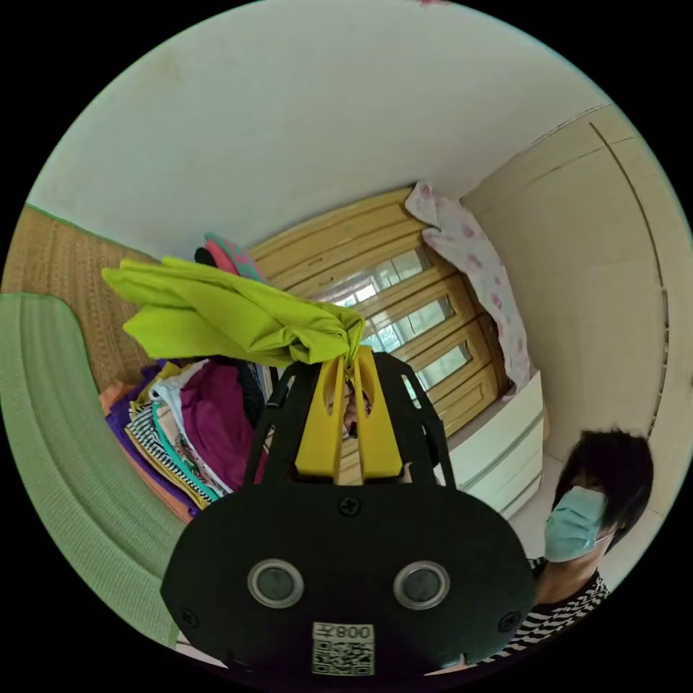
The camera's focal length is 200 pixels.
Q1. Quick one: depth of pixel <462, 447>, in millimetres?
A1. Maybe 1411 millimetres.

